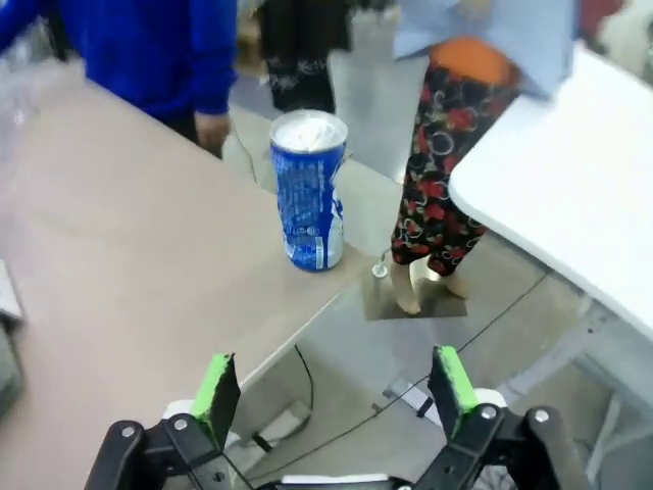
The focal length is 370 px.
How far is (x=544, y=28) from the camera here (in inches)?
18.19

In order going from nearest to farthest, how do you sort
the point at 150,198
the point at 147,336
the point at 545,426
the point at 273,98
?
1. the point at 545,426
2. the point at 147,336
3. the point at 150,198
4. the point at 273,98

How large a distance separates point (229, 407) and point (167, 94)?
31.90 inches

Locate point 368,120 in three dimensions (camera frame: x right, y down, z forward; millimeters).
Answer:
(259, -798, 2116)

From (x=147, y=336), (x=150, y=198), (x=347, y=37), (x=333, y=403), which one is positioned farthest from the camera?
(x=347, y=37)

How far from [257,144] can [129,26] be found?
1.314 metres

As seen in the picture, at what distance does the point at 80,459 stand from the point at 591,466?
4.407 feet

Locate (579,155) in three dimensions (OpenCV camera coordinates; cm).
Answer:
(40.8, -15.7, 47.9)

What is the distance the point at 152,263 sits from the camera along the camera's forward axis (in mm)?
319

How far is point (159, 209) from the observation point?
0.365 m

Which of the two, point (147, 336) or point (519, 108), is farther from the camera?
point (519, 108)

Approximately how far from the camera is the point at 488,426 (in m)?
0.087

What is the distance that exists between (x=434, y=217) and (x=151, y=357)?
789mm

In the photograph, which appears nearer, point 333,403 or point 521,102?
point 521,102

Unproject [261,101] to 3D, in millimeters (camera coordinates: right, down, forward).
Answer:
(-412, -971, 2200)

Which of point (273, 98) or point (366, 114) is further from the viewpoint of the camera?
point (366, 114)

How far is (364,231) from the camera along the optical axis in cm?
153.2

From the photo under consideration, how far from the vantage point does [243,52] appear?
2397mm

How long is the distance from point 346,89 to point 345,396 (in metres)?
2.069

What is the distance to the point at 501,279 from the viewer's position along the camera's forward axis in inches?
54.00

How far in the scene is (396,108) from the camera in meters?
2.239

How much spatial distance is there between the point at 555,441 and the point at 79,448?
11.66 inches

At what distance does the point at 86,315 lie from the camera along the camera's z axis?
0.915 ft
